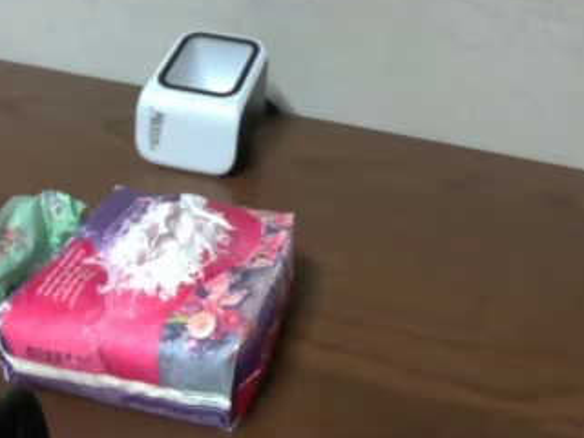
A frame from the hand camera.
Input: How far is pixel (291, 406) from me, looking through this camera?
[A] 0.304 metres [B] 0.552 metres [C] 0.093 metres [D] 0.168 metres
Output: [A] 0.304 metres
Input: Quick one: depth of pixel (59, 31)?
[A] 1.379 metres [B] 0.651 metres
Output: [B] 0.651 metres
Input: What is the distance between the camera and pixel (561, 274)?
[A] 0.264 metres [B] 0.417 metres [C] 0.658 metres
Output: [B] 0.417 metres
